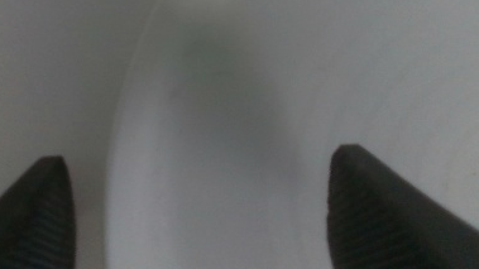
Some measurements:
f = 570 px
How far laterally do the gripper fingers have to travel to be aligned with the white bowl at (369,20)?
3.8cm to the right
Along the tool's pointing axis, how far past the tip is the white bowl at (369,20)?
2.7cm
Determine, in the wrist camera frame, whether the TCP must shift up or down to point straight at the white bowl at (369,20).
up
